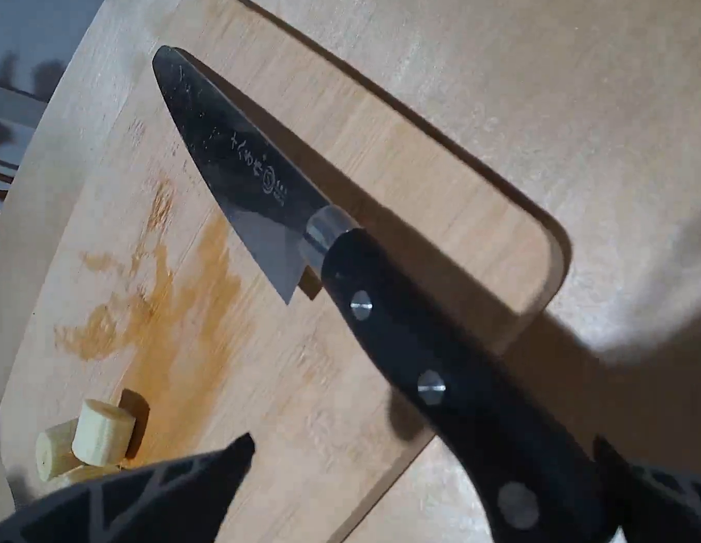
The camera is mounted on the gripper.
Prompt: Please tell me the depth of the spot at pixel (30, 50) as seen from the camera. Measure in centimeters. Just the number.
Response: 134.7

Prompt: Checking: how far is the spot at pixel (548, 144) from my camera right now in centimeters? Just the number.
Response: 15.8

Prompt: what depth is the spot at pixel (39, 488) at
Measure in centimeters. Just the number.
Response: 30.8

